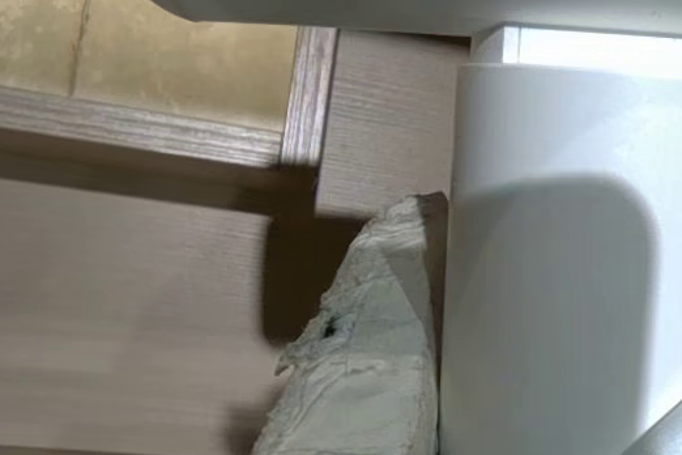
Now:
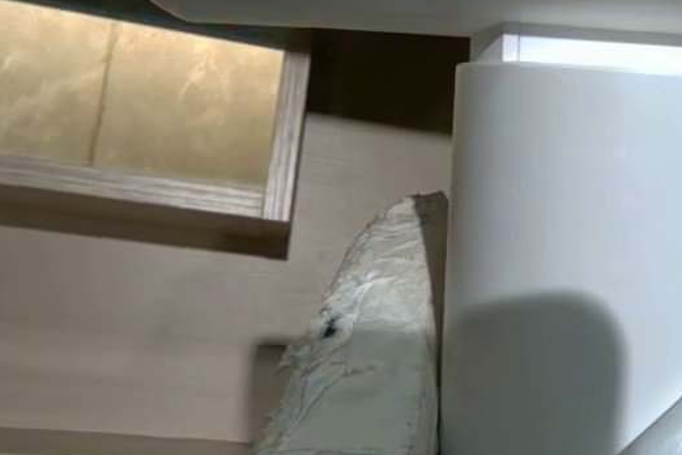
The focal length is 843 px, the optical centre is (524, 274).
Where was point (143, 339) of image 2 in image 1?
[121, 323]
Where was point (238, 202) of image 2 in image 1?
[242, 144]
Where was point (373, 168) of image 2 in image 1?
[427, 100]
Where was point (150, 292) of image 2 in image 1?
[132, 260]
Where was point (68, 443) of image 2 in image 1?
out of view
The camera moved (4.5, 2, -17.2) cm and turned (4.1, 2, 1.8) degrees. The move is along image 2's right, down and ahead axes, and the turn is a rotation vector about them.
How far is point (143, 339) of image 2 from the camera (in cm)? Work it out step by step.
Same point in image 1: (121, 323)
Lens distortion: small
Corrected for the turn = (121, 323) rotated by (-4.1, -2, -1.8) degrees = (84, 399)
Parallax in y = 399 − 339 = 60 px
Pixels from centre = 399 − 274 = 125 px
Depth = (focal length × move down − pixels from centre × move ahead) / parallax = (843 × 2 − 125 × (-17.2)) / 60 = (1686 − (-2150)) / 60 = 3836 / 60 = 63.9 cm
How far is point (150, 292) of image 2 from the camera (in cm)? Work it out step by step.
Same point in image 1: (132, 260)
Lens distortion: small
Corrected for the turn = (132, 260) rotated by (-4.1, -2, -1.8) degrees = (96, 334)
Parallax in x = 96 − 150 = -54 px
Pixels from centre = 96 − 524 = -428 px
Depth = (focal length × move right − pixels from centre × move ahead) / parallax = (843 × 4.5 − (-428) × (-17.2)) / (-54) = (3793.5 − 7361.6) / (-54) = -3568.1 / (-54) = 66.1 cm
